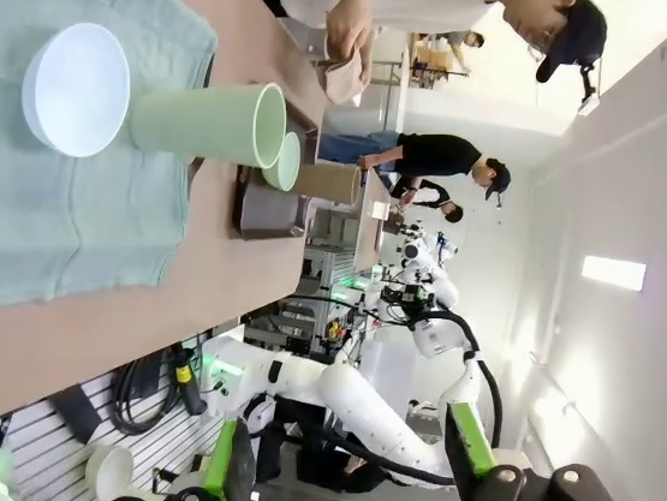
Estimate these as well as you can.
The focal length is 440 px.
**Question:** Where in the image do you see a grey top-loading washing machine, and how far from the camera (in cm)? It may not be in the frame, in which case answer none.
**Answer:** none

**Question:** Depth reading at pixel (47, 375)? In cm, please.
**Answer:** approx. 41.5 cm

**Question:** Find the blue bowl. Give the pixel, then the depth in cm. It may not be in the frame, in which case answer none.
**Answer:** (76, 88), 32.5 cm

